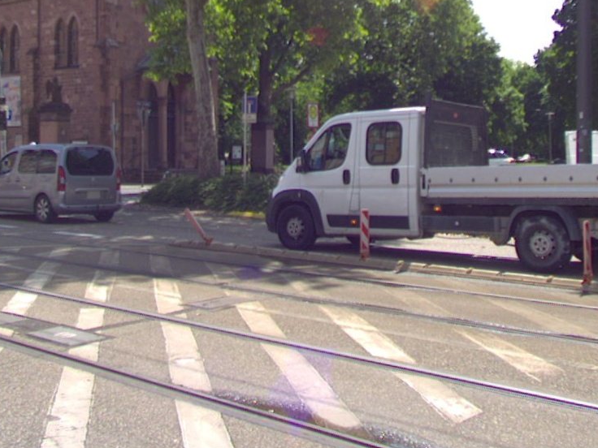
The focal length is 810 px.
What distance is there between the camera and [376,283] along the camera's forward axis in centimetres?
1011

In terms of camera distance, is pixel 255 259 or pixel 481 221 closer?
pixel 481 221

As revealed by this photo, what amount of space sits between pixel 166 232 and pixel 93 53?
2229cm

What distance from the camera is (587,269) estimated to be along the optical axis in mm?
8975

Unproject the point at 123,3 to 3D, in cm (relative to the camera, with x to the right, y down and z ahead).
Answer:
(-866, -1050, 3878)

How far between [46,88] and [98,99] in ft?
8.17

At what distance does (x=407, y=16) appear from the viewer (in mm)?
53509

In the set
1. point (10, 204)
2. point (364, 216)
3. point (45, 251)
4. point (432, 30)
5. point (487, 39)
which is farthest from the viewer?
point (487, 39)

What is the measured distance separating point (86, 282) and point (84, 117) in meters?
30.3

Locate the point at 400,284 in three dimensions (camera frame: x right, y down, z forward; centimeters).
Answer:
(121, 70, 996)

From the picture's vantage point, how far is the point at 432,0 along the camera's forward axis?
176 ft

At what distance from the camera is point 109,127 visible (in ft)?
125

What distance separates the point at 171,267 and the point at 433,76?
45.1m

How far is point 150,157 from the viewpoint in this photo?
4110 centimetres

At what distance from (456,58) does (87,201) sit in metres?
45.1

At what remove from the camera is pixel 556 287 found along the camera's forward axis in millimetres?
9231

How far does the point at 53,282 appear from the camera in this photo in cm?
1022

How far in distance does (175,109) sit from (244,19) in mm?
13967

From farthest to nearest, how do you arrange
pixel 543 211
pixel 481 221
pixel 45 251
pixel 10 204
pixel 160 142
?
pixel 160 142 → pixel 10 204 → pixel 45 251 → pixel 481 221 → pixel 543 211

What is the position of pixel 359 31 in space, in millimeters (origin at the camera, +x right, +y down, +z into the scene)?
(2146, -6675, 28479)

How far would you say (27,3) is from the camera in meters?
40.5

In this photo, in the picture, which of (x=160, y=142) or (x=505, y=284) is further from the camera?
(x=160, y=142)

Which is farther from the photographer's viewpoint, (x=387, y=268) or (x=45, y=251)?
(x=45, y=251)
